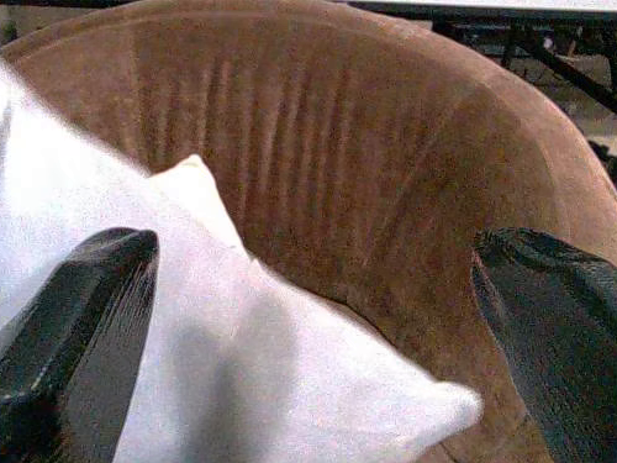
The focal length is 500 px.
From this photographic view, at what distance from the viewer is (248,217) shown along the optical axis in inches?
27.68

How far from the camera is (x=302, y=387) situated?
17.4 cm

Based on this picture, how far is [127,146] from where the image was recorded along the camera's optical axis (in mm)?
679

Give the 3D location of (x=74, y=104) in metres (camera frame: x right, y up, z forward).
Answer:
(-0.314, 0.170, 0.650)

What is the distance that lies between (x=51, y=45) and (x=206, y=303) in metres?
0.645

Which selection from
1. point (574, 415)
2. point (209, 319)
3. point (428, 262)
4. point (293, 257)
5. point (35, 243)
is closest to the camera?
point (574, 415)

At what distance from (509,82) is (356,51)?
190 millimetres

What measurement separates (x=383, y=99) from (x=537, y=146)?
0.190m

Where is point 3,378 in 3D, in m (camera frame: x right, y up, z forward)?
(-0.036, -0.017, 0.059)

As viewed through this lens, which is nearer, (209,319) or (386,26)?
(209,319)

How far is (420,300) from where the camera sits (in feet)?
1.937

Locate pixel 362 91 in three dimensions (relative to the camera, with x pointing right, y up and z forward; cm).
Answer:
(6.8, 17.8, 64.1)

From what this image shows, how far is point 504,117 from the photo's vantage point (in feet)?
1.847

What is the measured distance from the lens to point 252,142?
26.85 inches

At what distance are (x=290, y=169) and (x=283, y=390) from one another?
522 millimetres

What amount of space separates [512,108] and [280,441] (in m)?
0.506

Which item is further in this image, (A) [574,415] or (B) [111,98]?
(B) [111,98]

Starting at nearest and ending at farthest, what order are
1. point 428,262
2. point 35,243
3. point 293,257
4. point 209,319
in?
point 35,243, point 209,319, point 428,262, point 293,257

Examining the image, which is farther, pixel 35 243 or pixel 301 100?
pixel 301 100

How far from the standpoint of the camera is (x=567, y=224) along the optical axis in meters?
0.481

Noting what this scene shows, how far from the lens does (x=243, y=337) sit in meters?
0.174

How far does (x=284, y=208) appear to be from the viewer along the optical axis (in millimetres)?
691

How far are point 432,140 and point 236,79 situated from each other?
27.5cm
